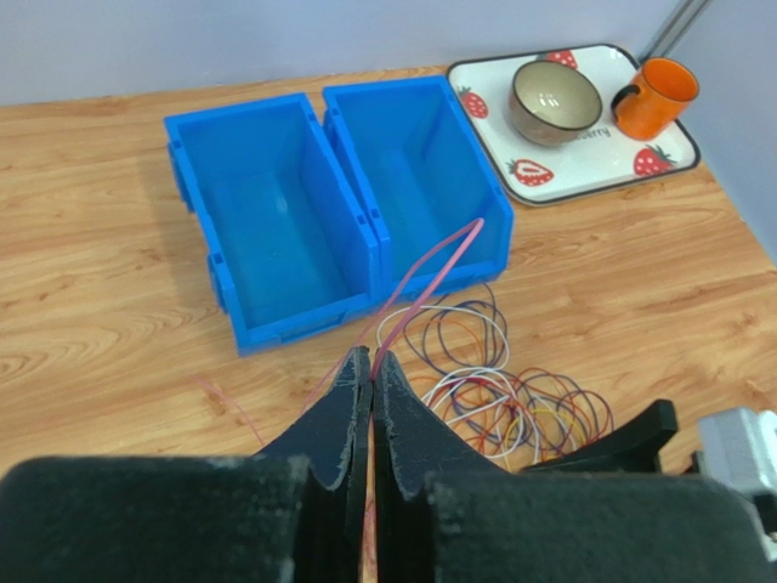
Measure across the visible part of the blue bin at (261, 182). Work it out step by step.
Real span ≈ 25.0 cm
Opposite edges: (240, 104), (317, 332)
Span in the image = √((317 - 240)² + (332 - 104)²) = 241 px
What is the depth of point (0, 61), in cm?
57.5
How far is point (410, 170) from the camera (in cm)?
69.1
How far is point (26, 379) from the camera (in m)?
0.498
